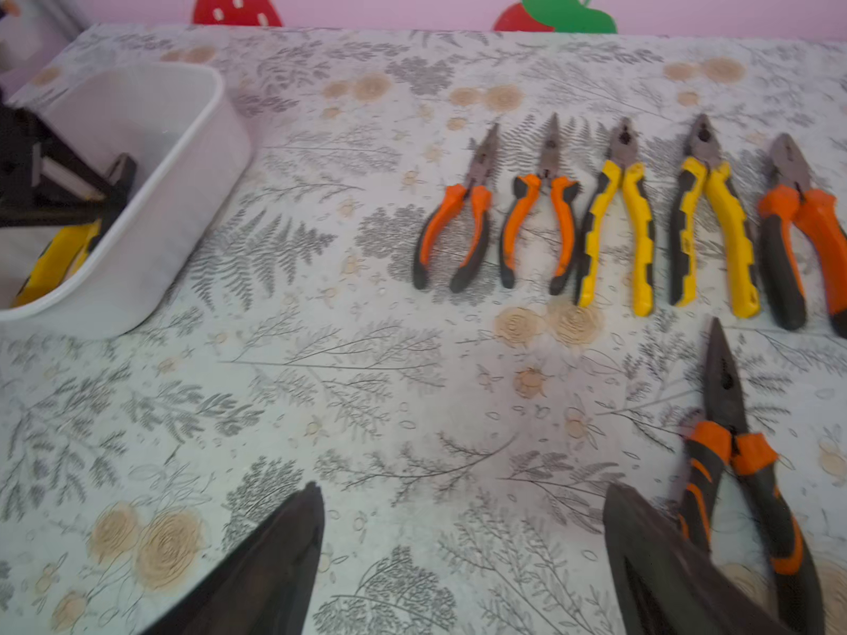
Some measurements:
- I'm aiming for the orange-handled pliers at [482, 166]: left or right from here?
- right
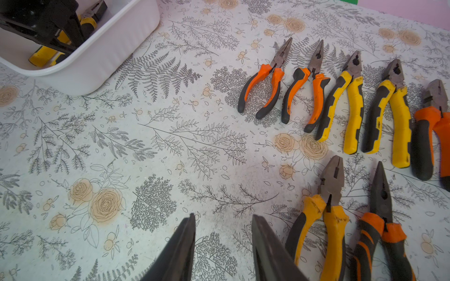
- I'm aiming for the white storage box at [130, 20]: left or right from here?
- left
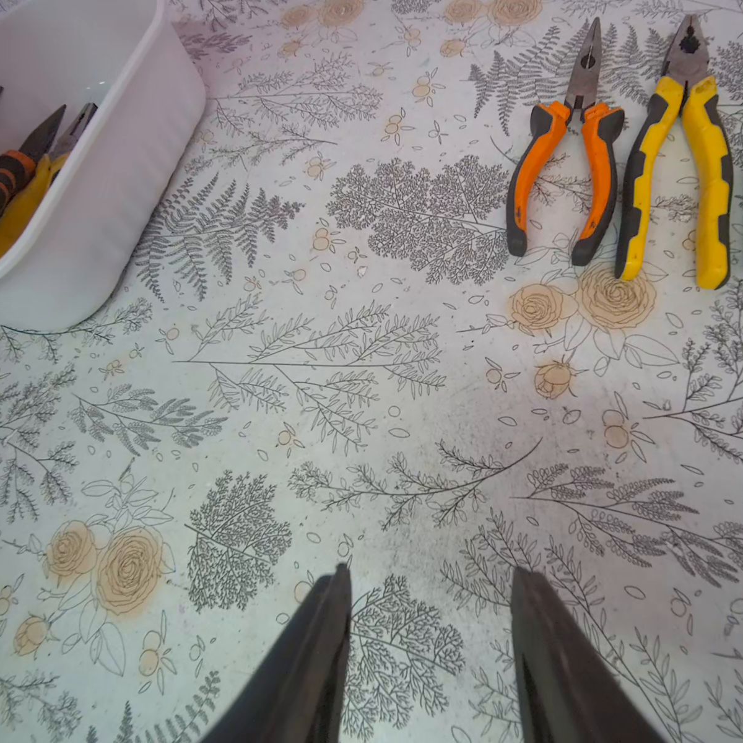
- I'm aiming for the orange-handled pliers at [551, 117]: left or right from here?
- right
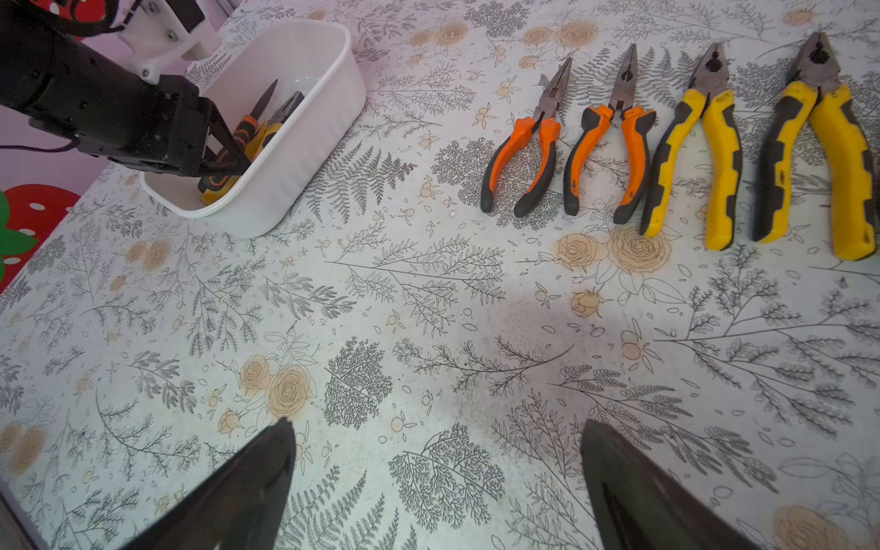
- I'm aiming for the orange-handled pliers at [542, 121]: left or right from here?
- right
